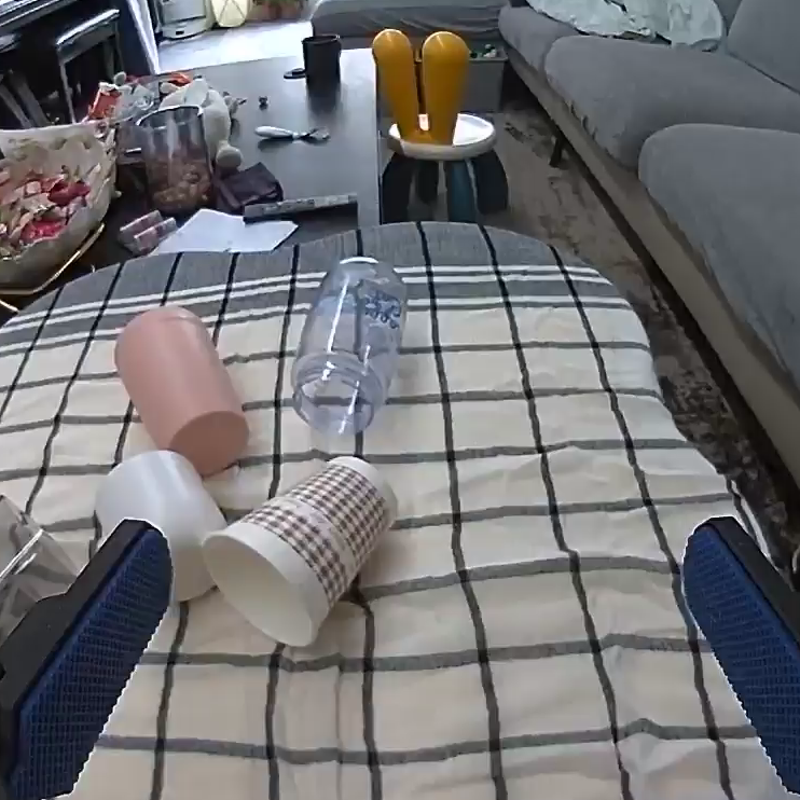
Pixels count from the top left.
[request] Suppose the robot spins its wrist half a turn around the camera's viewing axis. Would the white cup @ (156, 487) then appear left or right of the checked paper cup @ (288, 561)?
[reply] right
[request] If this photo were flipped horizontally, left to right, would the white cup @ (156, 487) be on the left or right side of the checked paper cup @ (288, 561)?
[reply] right
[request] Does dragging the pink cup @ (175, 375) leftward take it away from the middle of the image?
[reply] yes
